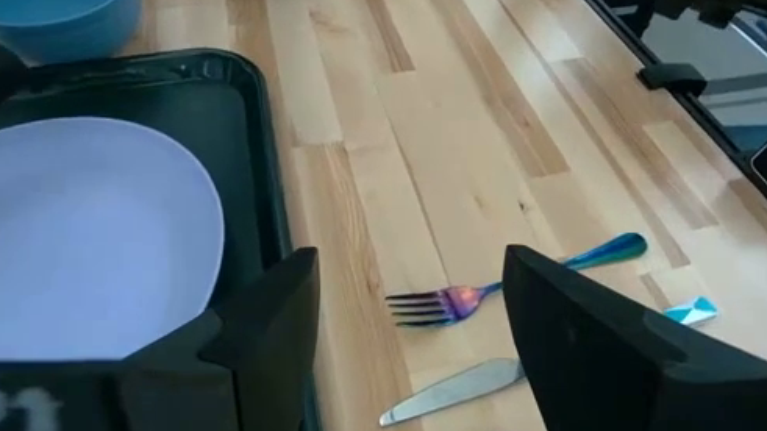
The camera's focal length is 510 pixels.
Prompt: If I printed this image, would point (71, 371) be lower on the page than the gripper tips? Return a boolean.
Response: True

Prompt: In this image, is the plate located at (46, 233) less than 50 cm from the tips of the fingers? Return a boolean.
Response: True

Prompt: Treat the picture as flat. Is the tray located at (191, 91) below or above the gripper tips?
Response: Above

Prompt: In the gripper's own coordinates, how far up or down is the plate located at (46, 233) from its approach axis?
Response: 10.0 cm down

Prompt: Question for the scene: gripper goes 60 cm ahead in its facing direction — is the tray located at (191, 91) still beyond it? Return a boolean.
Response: False

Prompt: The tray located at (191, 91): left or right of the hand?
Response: Left

